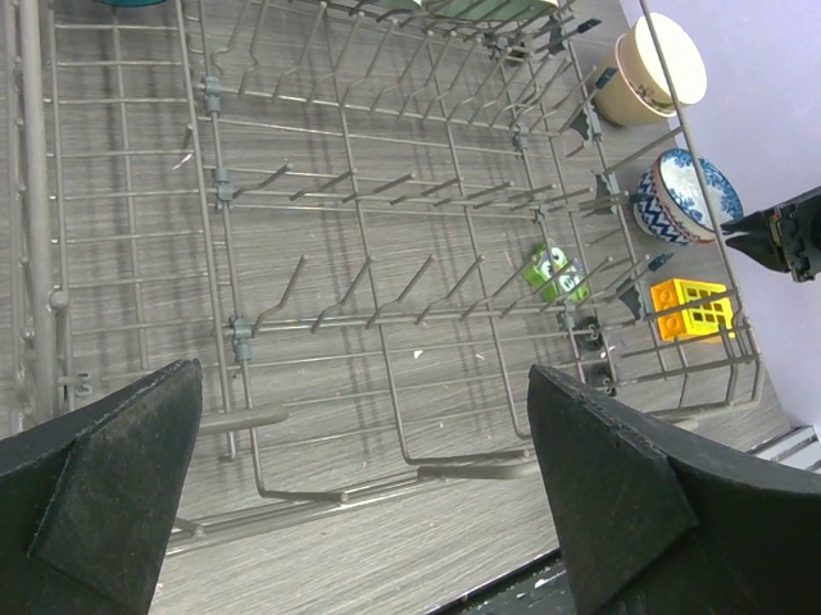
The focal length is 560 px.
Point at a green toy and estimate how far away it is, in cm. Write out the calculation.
Pixel: (540, 272)
Edge pixels: (533, 253), (581, 300)
Apparent span = sqrt((581 - 533)^2 + (300 - 253)^2) = 67 px
Actual span: about 6.9 cm
Distance = focal length * actual span / apparent span = 560 * 6.9 / 67 = 57.7 cm
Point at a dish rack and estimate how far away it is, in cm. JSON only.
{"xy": [302, 167], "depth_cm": 46.9}
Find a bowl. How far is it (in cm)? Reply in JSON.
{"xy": [622, 105], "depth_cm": 66.0}
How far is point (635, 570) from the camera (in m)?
0.089
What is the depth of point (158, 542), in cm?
11.9
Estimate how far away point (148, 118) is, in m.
0.418
